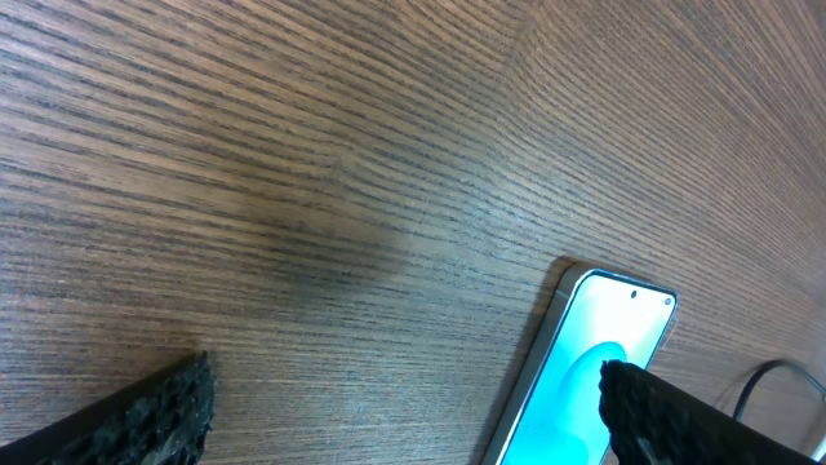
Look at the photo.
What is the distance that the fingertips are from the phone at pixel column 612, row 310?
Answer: approx. 9.7 centimetres
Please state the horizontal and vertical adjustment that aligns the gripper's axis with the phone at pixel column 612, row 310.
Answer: right 7.5 centimetres, down 2.2 centimetres
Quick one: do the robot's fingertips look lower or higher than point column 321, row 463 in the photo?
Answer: higher
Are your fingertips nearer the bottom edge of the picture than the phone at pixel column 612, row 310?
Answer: yes
